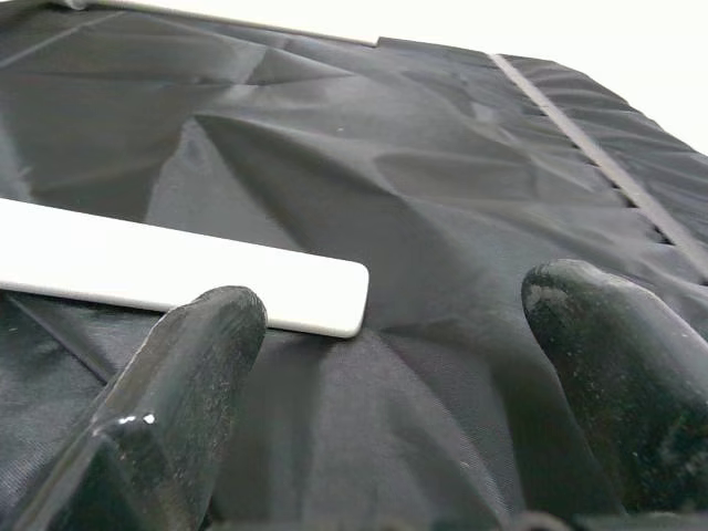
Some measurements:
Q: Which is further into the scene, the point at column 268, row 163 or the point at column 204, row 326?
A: the point at column 268, row 163
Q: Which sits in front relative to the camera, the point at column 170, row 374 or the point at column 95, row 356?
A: the point at column 170, row 374
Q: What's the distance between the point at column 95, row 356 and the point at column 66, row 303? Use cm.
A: 1.8 cm
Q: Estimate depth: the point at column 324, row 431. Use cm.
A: 10.0 cm
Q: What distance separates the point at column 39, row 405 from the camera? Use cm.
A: 9.7 cm
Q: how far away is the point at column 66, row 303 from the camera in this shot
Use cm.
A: 11.4 cm
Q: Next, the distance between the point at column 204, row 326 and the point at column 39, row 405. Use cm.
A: 5.3 cm
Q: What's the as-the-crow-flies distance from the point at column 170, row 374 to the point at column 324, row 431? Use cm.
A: 4.7 cm
